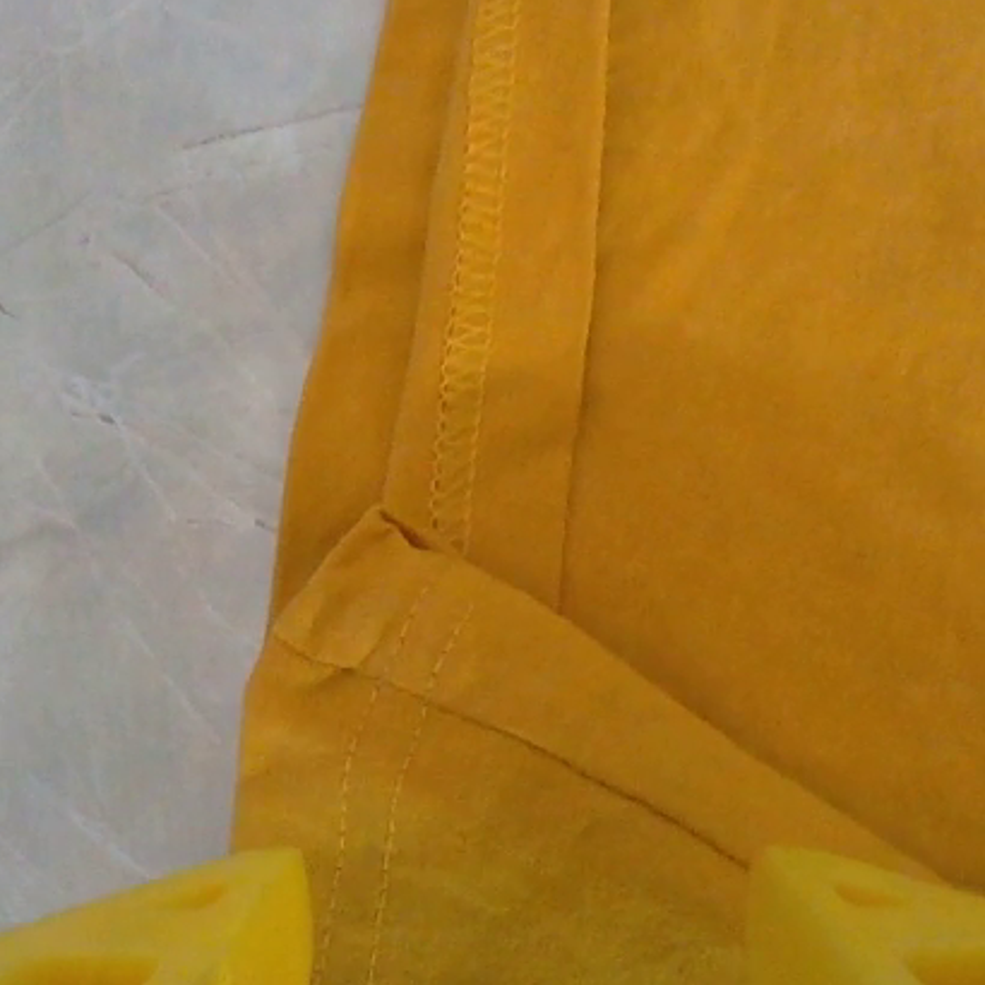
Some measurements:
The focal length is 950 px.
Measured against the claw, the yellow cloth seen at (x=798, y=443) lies right.
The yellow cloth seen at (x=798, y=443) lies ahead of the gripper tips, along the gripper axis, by 67 mm.
